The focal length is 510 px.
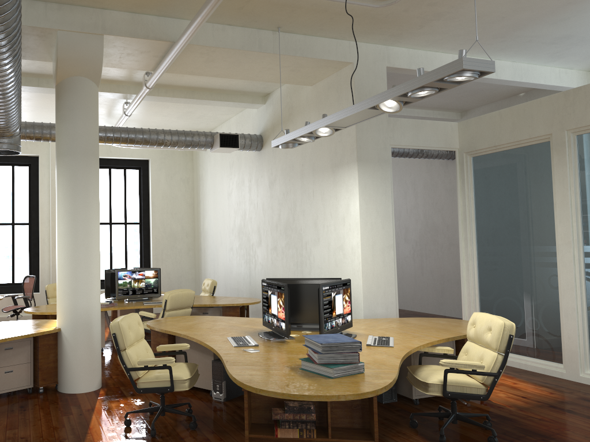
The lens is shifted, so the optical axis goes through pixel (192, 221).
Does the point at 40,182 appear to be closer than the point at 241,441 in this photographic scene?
No

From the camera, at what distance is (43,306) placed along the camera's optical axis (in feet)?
27.3

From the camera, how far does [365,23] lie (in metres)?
6.47

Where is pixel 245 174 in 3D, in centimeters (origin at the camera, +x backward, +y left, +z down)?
(-1037, -107, -94)

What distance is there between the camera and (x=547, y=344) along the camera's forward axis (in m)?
6.34

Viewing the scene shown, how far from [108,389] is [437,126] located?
581 cm

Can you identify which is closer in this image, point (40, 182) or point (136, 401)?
point (136, 401)

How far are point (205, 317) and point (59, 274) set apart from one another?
193cm

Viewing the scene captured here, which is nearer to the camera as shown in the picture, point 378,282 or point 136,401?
point 136,401

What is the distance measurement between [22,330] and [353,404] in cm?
383

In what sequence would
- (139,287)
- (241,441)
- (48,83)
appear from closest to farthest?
1. (241,441)
2. (48,83)
3. (139,287)

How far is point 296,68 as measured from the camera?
7.17 meters

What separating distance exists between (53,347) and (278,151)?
16.9 ft

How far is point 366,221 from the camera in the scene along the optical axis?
273 inches

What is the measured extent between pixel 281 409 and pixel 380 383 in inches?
26.7

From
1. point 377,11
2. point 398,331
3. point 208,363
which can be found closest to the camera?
point 398,331

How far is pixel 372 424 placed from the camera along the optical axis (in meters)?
3.38

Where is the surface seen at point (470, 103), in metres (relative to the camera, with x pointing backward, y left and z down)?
(-10.29, -5.59, -2.37)

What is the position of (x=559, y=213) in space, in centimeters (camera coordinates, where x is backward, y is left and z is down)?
(-611, -438, -9)

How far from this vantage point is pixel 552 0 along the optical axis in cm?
595

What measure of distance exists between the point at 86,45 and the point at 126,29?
1.67 ft

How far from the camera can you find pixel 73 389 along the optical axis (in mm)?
5876

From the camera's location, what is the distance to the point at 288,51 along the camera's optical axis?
669 centimetres
